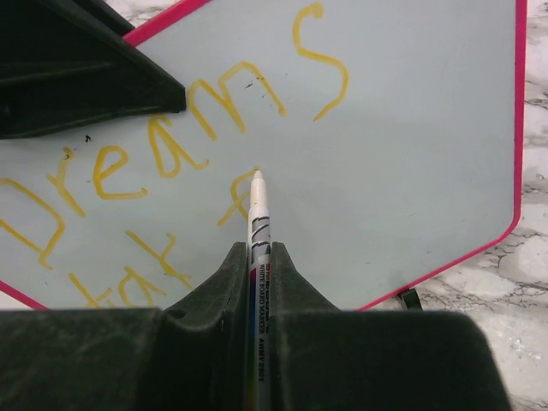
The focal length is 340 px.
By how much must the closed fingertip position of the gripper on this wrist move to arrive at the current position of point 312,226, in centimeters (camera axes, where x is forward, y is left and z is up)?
(8.5, -3.1, 0.6)

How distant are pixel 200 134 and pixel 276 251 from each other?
83 mm

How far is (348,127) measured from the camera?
0.196 m

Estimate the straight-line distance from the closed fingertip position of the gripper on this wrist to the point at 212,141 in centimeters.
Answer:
7.0

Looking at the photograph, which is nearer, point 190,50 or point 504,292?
point 190,50

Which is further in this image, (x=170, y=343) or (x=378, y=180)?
(x=378, y=180)

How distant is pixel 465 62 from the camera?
19.0 cm

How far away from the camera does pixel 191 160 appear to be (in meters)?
0.184

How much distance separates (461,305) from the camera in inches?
12.27

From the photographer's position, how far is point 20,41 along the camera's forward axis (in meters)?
0.124

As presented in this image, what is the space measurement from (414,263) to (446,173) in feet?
0.294

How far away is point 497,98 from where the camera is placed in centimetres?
21.0

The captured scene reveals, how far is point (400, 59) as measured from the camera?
0.591 ft

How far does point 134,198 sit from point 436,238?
232 millimetres

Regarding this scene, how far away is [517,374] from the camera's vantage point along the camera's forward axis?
1.23 inches

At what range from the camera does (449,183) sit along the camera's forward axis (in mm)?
243

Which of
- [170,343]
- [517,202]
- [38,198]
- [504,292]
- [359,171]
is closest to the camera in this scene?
[170,343]

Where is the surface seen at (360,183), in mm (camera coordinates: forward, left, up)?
(222, -55, 16)

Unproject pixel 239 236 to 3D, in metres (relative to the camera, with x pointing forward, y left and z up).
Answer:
(0.223, 0.025, -0.019)

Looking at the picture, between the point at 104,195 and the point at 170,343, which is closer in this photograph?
the point at 170,343

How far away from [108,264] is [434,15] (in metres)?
0.235

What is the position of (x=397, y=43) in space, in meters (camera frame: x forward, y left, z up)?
(0.175, -0.064, 0.086)

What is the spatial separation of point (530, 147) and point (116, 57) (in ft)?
1.253

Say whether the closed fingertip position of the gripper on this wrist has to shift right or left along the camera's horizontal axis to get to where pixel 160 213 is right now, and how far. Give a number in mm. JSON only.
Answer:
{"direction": "left", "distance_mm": 62}

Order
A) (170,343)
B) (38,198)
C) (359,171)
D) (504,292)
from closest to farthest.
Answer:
(170,343) → (38,198) → (359,171) → (504,292)

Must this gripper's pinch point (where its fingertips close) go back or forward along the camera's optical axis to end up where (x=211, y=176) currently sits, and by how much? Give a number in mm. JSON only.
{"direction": "forward", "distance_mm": 44}

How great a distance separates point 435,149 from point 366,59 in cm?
8.3
